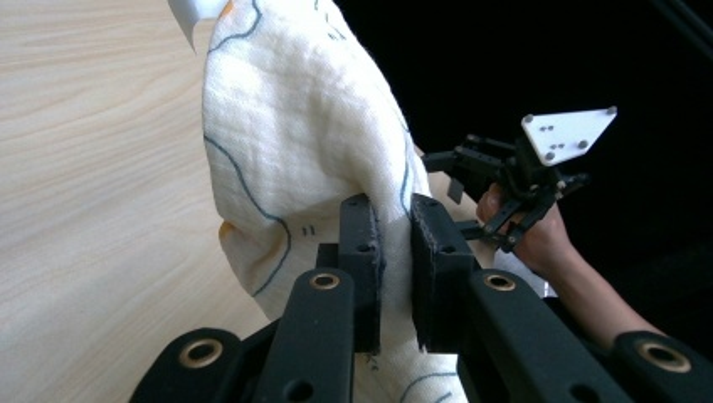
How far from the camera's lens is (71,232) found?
20.6 cm

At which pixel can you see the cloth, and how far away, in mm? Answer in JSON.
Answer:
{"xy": [295, 143], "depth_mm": 106}

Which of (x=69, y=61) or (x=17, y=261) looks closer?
(x=17, y=261)

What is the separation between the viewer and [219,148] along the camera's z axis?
0.10 meters

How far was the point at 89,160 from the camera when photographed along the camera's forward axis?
0.771 feet

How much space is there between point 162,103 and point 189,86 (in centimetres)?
3.7

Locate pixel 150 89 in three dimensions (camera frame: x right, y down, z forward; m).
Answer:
(-0.168, -0.092, 0.296)

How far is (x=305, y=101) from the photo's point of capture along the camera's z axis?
10.0cm

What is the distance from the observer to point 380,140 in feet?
0.31

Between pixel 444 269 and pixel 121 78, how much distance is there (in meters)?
0.31

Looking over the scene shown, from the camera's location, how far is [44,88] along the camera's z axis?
9.67 inches

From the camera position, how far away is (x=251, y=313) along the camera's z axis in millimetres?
239

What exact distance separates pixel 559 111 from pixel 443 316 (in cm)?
116.1

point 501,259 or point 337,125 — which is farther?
point 501,259

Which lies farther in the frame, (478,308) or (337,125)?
(337,125)

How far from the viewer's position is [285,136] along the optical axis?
105 mm

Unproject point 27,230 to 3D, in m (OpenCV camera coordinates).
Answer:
(-0.177, 0.016, 0.195)

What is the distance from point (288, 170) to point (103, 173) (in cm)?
19.3
